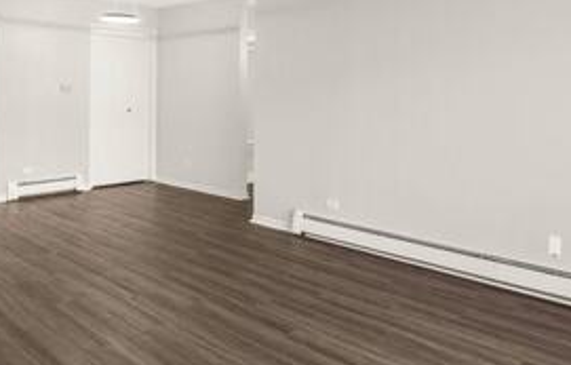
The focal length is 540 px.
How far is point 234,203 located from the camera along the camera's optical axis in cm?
700

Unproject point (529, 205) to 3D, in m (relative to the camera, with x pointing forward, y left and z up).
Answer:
(4.06, -1.72, -0.12)

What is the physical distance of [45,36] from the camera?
681 cm

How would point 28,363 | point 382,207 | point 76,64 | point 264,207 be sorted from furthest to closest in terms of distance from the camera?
point 76,64, point 264,207, point 382,207, point 28,363

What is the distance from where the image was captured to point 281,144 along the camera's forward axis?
222 inches

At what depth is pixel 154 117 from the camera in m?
8.13

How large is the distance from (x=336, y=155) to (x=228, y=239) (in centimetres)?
130

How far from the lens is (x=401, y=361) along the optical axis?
310 cm

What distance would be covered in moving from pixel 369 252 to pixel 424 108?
1.38m

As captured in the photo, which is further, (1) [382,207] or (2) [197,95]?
(2) [197,95]

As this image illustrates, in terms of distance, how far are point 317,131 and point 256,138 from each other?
0.82 metres

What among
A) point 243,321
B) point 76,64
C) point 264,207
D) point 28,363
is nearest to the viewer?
point 28,363

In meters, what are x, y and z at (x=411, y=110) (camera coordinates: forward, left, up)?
(4.59, -1.04, 0.63)

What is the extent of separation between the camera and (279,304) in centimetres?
381

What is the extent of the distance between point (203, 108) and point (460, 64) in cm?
408

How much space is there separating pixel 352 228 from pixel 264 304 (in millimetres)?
1567

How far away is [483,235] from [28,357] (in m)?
3.19

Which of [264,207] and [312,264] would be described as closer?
[312,264]

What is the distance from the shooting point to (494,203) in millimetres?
4230

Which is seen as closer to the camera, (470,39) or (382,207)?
(470,39)

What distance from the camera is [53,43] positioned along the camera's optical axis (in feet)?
22.6

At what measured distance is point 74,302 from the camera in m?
3.69

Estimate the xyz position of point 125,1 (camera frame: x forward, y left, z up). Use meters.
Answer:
(7.23, 2.26, 2.57)
